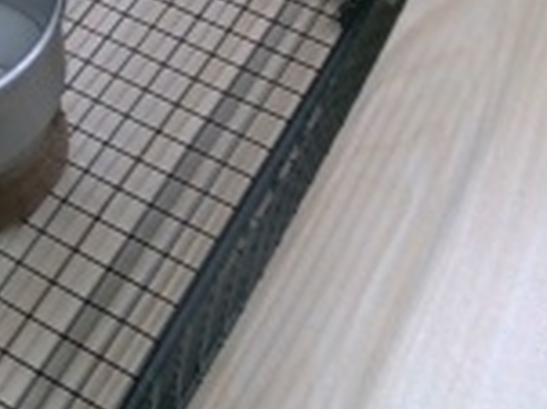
1. Please give distance of the surface at x=259, y=381 from the round cork coaster at x=1, y=204. In inches, please. Number only.
3.8
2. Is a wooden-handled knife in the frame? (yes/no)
no
